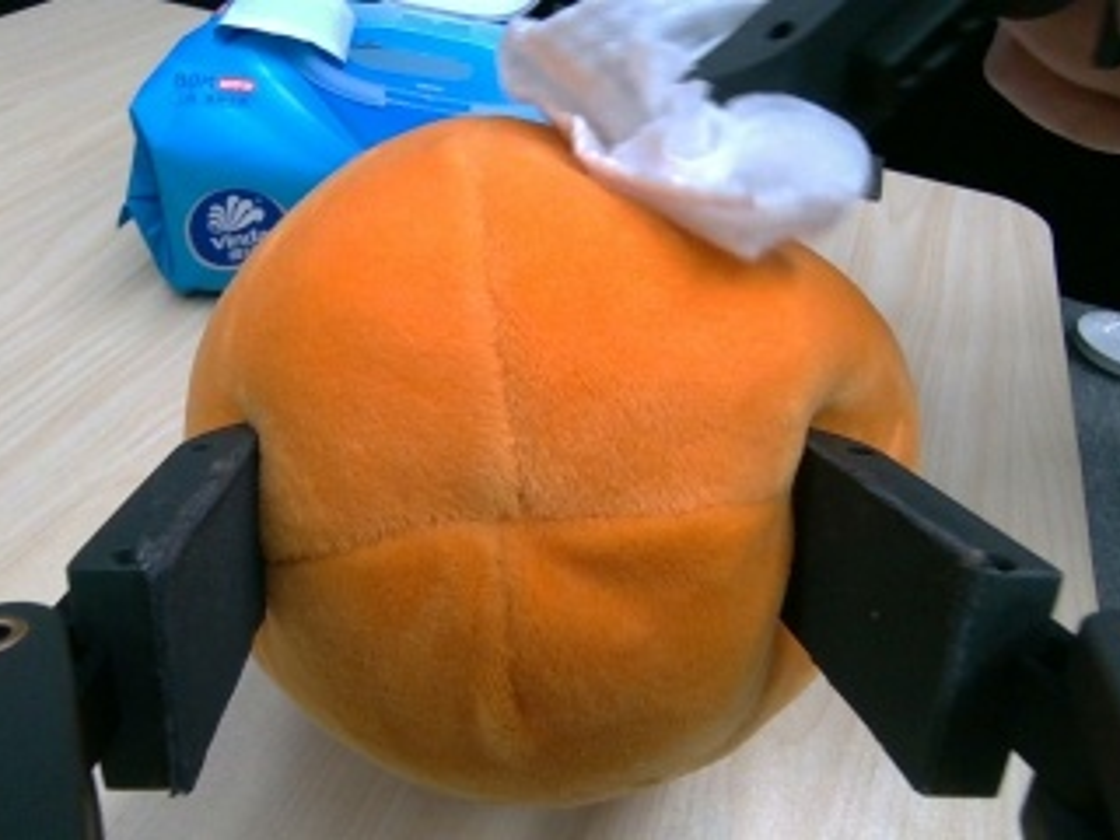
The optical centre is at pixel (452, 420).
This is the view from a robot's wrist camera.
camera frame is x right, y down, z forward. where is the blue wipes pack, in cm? -5.9, -9.9, 24.0
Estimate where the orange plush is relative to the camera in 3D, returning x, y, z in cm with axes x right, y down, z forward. 0.8, -0.3, 7.4
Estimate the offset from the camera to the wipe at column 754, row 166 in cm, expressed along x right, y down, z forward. 3.4, -2.8, 8.4
